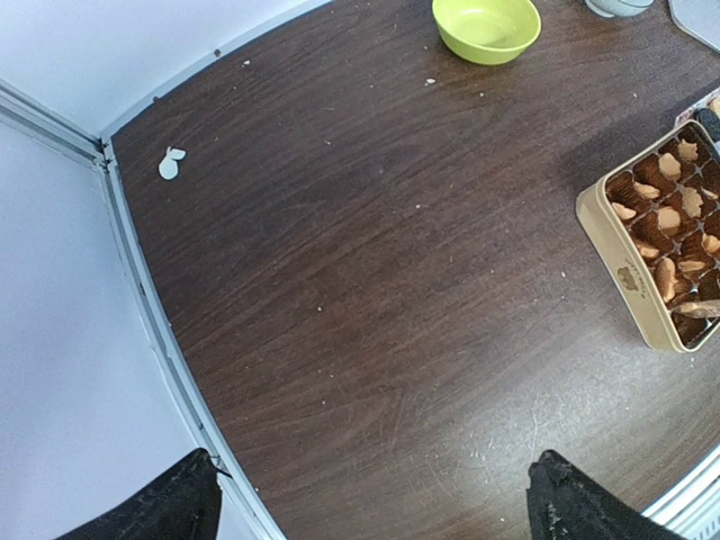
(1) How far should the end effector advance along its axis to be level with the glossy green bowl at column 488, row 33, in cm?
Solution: 37.1 centimetres.
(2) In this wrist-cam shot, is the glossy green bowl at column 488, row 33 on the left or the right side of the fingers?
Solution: Right.
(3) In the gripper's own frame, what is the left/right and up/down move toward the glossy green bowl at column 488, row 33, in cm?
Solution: 12.8 centimetres right; 19.7 centimetres up.
